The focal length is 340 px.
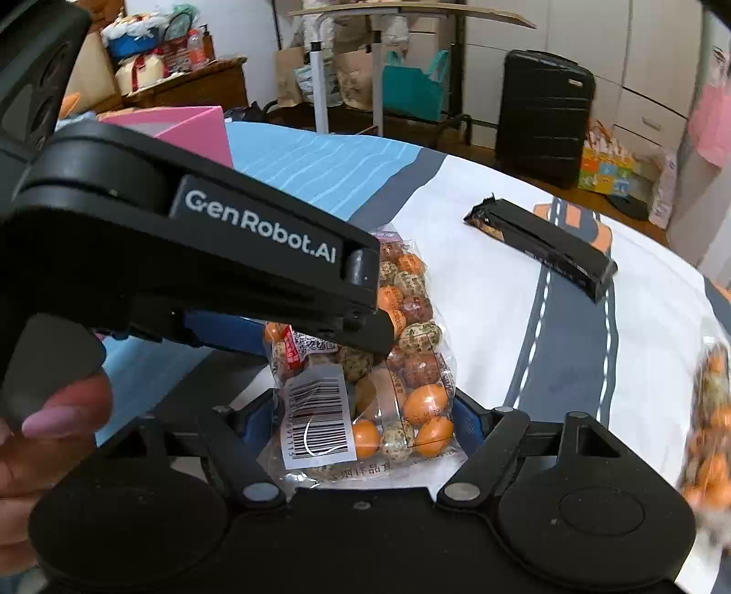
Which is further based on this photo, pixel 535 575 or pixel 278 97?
pixel 278 97

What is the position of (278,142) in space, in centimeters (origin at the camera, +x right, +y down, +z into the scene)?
(-12.1, -25.8, 44.8)

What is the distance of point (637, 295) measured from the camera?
22.2cm

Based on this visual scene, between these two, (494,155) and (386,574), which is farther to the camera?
(494,155)

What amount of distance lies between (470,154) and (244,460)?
1621mm

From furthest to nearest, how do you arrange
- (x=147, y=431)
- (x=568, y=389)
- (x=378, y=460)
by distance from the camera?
1. (x=568, y=389)
2. (x=378, y=460)
3. (x=147, y=431)

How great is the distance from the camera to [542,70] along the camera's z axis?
881mm

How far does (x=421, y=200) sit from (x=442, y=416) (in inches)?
9.64

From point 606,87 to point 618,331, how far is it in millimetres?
1484

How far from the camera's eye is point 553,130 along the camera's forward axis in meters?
1.041

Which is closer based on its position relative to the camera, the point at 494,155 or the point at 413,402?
the point at 413,402

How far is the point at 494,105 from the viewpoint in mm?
1265

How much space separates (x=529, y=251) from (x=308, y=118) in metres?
1.749

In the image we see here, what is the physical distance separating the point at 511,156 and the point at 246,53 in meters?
1.393

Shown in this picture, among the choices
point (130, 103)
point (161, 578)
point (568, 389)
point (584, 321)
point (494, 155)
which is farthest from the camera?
point (494, 155)

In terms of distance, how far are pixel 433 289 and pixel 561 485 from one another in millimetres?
191

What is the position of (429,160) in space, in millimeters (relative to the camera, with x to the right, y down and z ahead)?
(83, -190, 378)

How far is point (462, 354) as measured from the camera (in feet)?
0.652

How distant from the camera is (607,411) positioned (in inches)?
6.50

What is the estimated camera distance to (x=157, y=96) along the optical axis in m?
0.819

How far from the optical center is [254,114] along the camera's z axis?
3.344ft

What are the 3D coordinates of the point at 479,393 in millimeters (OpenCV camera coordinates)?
(66, 42, 181)

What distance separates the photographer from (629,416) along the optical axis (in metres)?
0.160
